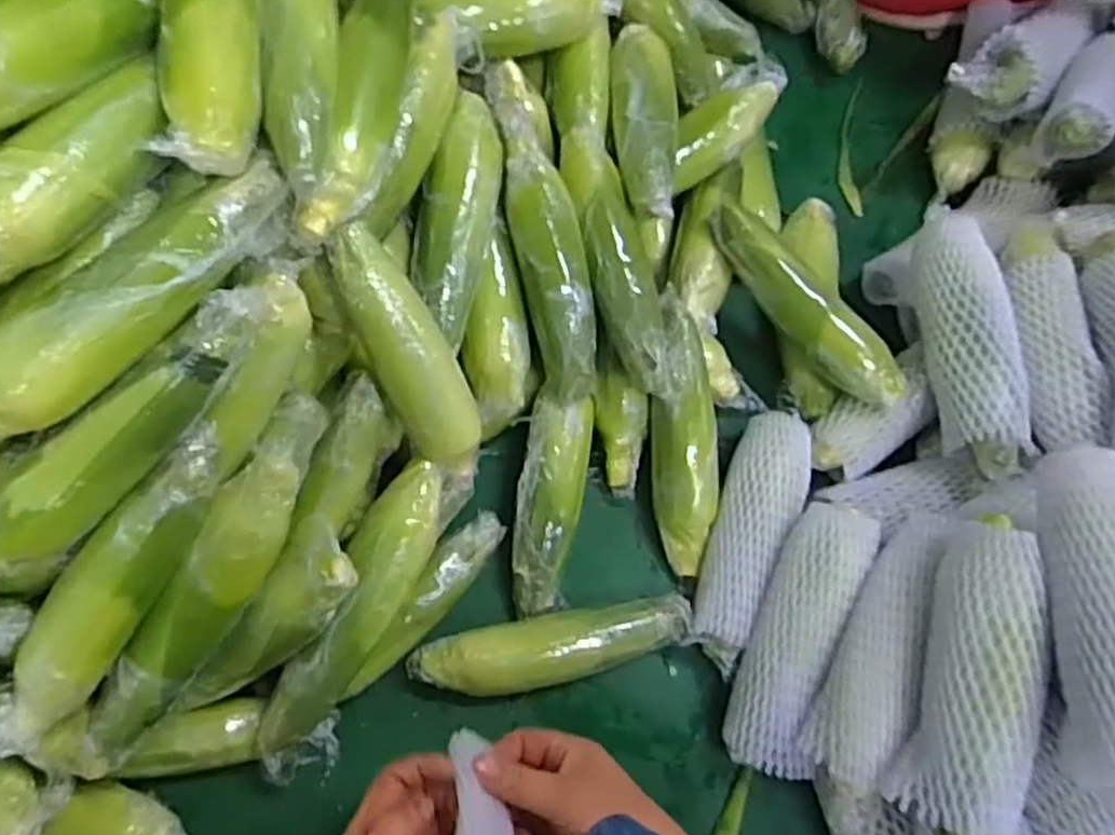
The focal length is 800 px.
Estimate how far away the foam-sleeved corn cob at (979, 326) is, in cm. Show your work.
Opposite edges: (941, 207), (996, 478)
Physical span ≈ 24.1 cm
Span in the image = sqrt((996 - 941)^2 + (478 - 207)^2) = 277 px
Depth = focal length * physical span / span in the image = 800 * 24.1 / 277 = 69.6 cm
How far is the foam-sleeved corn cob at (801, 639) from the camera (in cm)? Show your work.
Opposite edges: (843, 505), (753, 769)
Physical span ≈ 22.3 cm
Span in the image = sqrt((843 - 753)^2 + (769 - 505)^2) = 279 px
Depth = focal length * physical span / span in the image = 800 * 22.3 / 279 = 63.9 cm
